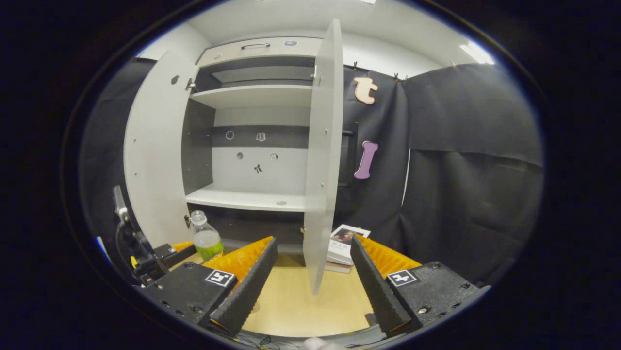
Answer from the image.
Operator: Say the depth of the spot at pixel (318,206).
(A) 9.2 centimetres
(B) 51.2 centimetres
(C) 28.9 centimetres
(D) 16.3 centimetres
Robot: C
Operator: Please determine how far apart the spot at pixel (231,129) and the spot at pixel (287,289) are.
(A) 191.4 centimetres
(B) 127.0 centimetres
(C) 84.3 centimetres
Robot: C
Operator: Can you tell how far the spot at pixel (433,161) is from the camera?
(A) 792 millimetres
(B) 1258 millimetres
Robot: A
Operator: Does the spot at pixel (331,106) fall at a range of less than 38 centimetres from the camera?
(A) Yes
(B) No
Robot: A
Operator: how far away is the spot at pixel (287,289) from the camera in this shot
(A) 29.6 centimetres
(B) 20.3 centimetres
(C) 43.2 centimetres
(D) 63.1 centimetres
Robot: C
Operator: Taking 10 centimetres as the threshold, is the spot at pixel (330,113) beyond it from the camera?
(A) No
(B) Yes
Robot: B
